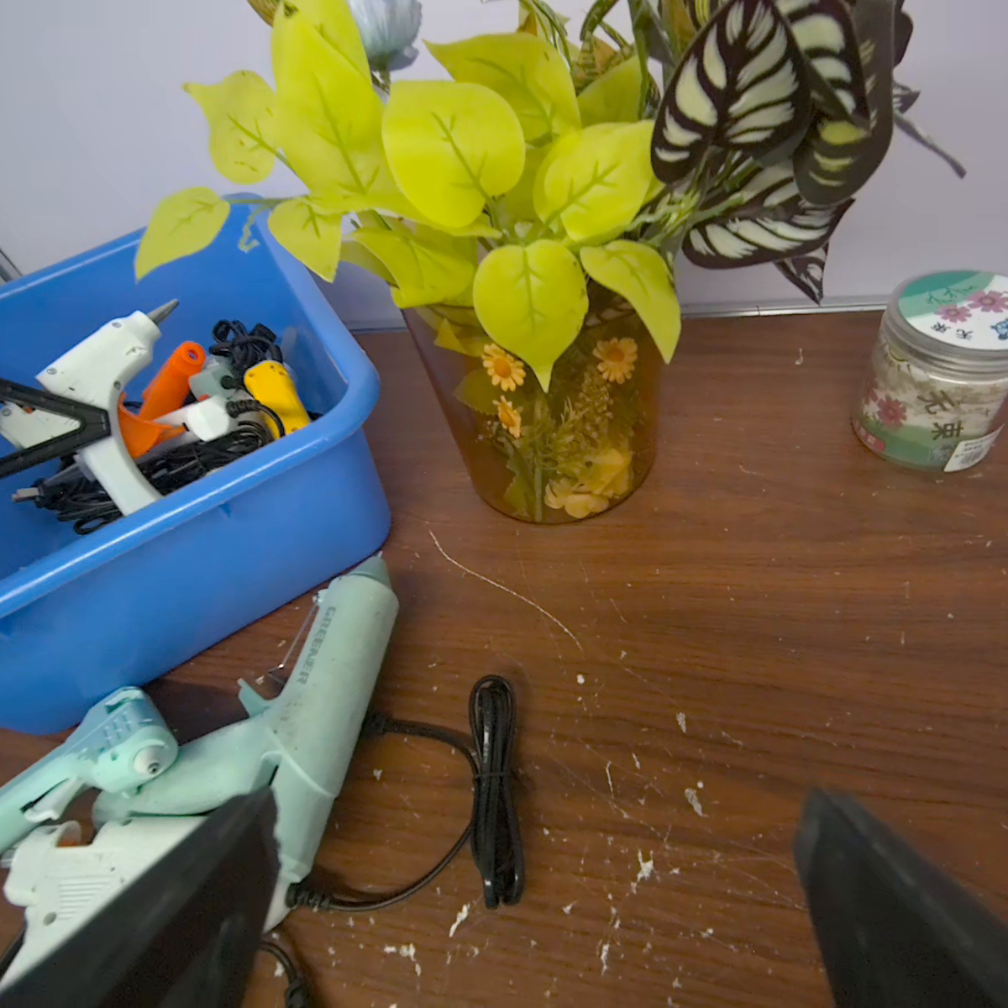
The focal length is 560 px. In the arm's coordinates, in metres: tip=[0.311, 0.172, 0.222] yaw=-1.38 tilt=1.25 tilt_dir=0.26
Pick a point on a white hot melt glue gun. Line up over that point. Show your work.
White hot melt glue gun: pixel (102, 363)
Spot straight below the gripper: (627, 998)
Offset right in the picture ≈ -0.274 m
Offset up in the picture ≈ 0.269 m
Picture right, in the arm's axes = (cos(yaw), sin(yaw)) = (cos(-1.38), sin(-1.38)) = (0.190, -0.982)
Picture up, in the arm's axes = (-sin(yaw), cos(yaw)) = (0.982, 0.190)
Move = offset right × picture right + offset up × picture up = -0.274 × (0.190, -0.982) + 0.269 × (0.982, 0.190) = (0.212, 0.320) m
Goal = tip + move = (0.311, 0.172) + (0.212, 0.320) = (0.523, 0.492) m
Distance to move = √(0.212² + 0.320²) = 0.384 m
Lined up before moving (within 0.02 m)? 0.384 ≥ 0.02, so no
